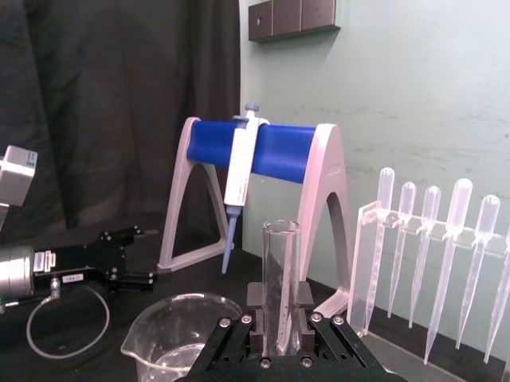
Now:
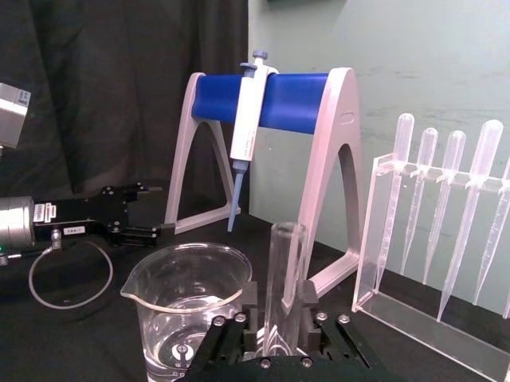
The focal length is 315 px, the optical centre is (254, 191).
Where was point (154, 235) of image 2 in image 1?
[150, 280]
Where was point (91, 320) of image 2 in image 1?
[86, 367]
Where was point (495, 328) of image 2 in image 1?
[479, 368]
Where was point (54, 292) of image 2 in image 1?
[49, 339]
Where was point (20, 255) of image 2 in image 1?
[17, 302]
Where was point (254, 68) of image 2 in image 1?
[246, 120]
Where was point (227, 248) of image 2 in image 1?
[223, 299]
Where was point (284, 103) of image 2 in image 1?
[275, 153]
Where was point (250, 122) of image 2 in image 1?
[243, 171]
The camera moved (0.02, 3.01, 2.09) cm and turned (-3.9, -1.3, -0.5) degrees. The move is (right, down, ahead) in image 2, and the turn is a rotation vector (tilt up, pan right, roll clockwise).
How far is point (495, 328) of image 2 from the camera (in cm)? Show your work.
In image 1: (479, 368)
Lens distortion: small
Corrected for the turn = (479, 368) rotated by (3.9, 1.3, 0.5) degrees = (480, 345)
Shift in y = 345 - 328 = 17 px
Pixels from centre = 345 - 191 = 154 px
Depth = (focal length · move down - pixels from centre · move ahead) / shift = (315 · 3.01 - 154 · 2.09) / 17 = (948.15 - 321.86) / 17 = 626.29 / 17 = 36.8 cm
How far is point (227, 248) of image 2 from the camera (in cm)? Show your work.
In image 1: (223, 299)
Lens distortion: small
Corrected for the turn = (223, 299) rotated by (3.9, 1.3, 0.5) degrees = (230, 275)
Shift in y = 275 - 248 = 27 px
Pixels from centre = 275 - 191 = 84 px
Depth = (focal length · move down - pixels from centre · move ahead) / shift = (315 · 3.01 - 84 · 2.09) / 27 = (948.15 - 175.56) / 27 = 772.59 / 27 = 28.6 cm
